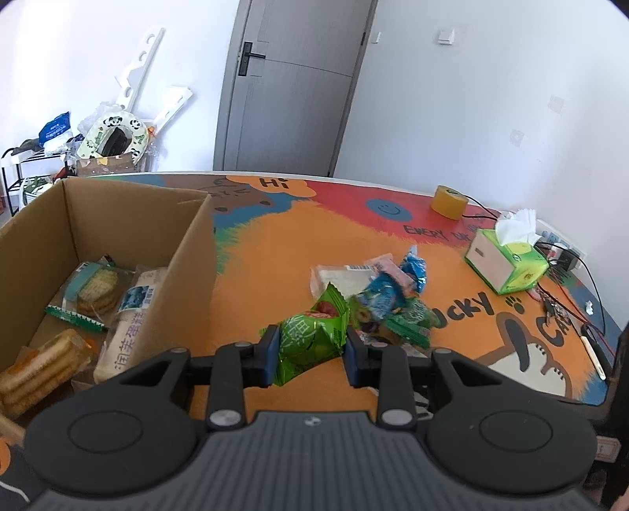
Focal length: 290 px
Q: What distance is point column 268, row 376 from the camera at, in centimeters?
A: 10.0 cm
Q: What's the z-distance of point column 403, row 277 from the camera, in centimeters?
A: 30.2 cm
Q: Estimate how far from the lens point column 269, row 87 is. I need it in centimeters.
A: 152.9 cm
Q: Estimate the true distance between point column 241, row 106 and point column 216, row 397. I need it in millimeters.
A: 1828 mm
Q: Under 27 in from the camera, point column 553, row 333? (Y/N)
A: Y
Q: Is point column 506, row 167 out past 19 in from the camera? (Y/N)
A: Y
